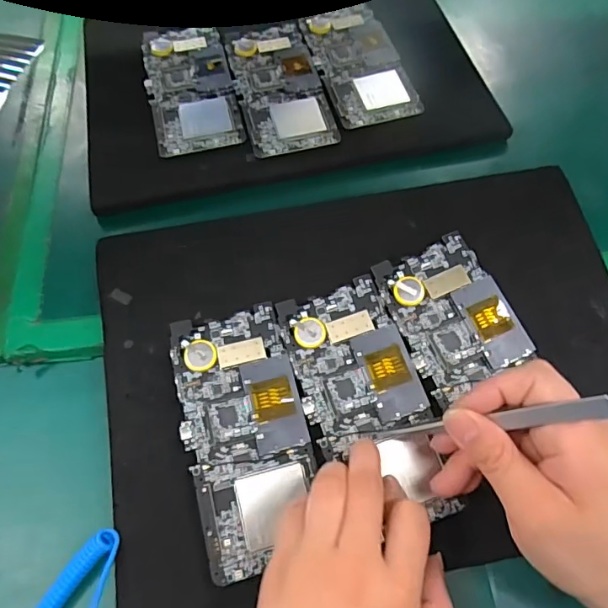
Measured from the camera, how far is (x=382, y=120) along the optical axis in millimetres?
409

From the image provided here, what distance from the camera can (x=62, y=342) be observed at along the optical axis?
34.0cm

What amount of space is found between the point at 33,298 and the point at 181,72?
0.229 meters

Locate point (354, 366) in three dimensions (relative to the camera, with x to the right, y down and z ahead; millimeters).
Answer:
(32, 40, 317)

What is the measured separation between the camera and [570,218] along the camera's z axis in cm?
35.4

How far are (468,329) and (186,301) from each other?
0.190 meters

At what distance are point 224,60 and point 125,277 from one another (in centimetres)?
22.6

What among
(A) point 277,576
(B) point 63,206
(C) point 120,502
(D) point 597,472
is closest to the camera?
(D) point 597,472

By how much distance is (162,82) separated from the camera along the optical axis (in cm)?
42.3

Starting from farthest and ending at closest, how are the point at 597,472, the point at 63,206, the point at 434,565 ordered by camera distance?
the point at 63,206 > the point at 434,565 > the point at 597,472

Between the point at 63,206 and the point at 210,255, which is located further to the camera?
the point at 63,206

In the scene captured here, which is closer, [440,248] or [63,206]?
[440,248]

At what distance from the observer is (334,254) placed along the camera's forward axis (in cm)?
34.9

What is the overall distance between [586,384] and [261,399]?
208 millimetres

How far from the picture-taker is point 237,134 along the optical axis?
1.318 ft

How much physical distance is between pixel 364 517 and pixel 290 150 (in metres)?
0.279

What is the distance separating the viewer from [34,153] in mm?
408

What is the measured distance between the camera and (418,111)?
1.356 feet

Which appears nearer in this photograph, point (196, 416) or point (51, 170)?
point (196, 416)

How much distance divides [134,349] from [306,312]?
0.385 feet

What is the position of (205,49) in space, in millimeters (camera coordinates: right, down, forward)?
(-88, -227, 439)

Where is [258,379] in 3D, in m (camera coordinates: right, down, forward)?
(-0.029, 0.048, 0.312)

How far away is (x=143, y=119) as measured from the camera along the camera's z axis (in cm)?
40.6
